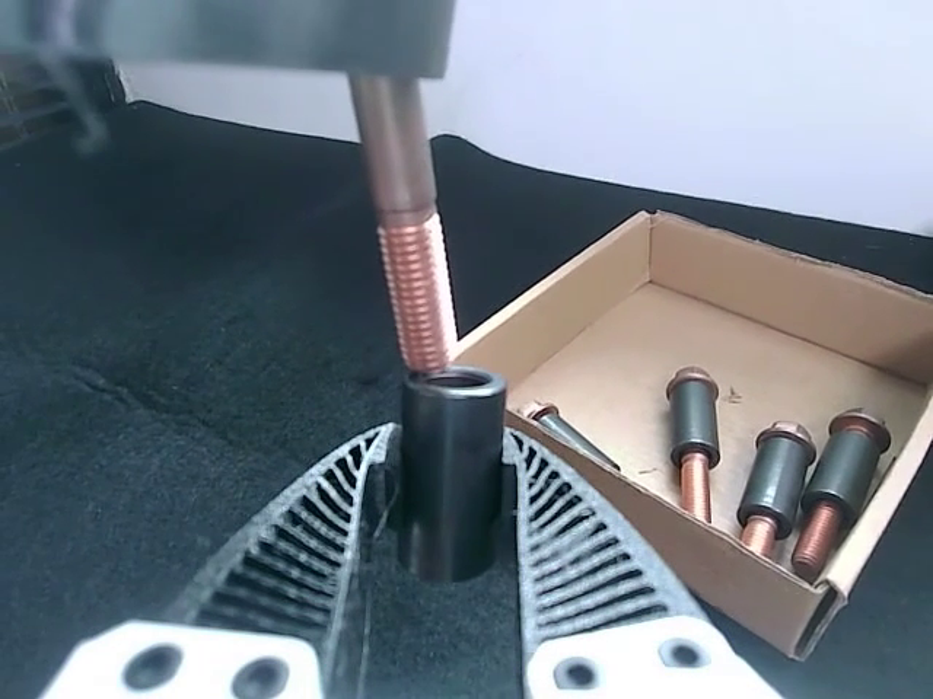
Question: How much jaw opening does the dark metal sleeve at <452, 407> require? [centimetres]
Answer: Approximately 1.9 cm.

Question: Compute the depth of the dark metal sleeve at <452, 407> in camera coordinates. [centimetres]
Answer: Around 11.5 cm.

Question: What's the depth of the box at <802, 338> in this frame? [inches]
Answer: About 12.4 in.

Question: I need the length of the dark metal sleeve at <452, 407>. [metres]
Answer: It comes to about 0.040 m.

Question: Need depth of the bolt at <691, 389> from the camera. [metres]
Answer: That's 0.276 m.

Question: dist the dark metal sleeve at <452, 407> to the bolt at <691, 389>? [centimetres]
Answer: Best guess: 18.9 cm.

